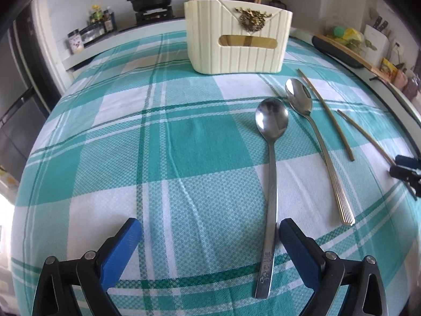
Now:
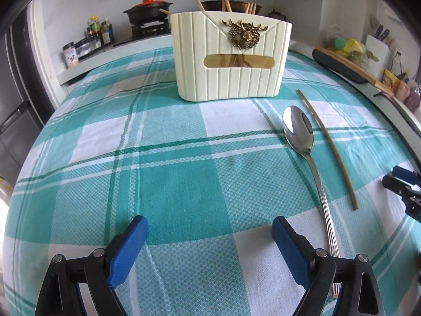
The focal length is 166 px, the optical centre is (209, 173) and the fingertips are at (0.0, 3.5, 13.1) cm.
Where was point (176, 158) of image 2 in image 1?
[200, 113]
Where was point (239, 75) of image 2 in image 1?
[247, 53]
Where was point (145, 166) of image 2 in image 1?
[173, 120]
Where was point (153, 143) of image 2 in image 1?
[178, 104]
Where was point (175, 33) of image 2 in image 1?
[192, 16]
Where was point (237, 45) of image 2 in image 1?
[246, 28]
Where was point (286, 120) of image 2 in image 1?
[288, 87]
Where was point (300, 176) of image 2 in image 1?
[303, 130]
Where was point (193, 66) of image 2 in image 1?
[209, 44]
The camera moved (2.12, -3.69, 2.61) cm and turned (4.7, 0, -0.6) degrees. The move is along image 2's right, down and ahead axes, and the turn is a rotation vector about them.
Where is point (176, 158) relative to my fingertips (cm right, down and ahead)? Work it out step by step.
Same point in image 1: (200, 113)
Lens distortion: too large to triangulate
Depth by eye ≈ 15.3 cm
Right of the camera = (x - centre x) × depth / focal length = (176 - 209) × 15.3 / 166 = -3.0 cm
Down from the camera = (y - centre y) × depth / focal length = (158 - 173) × 15.3 / 166 = -1.4 cm
Offset = (right, down, depth) - fingertips = (-3.0, -1.4, 15.3) - (0.0, 3.5, 13.1) = (-3.0, -4.9, 2.2) cm
Between the fingers? no
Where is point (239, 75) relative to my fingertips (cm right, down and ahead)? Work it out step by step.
Same point in image 1: (247, 53)
Lens distortion: too large to triangulate
Depth by eye ≈ 18.9 cm
Right of the camera ≈ 4.0 cm
Down from the camera ≈ -12.8 cm
Offset = (right, down, depth) - fingertips = (4.0, -12.8, 18.9) - (0.0, 3.5, 13.1) = (4.0, -16.3, 5.8) cm
Between the fingers? no
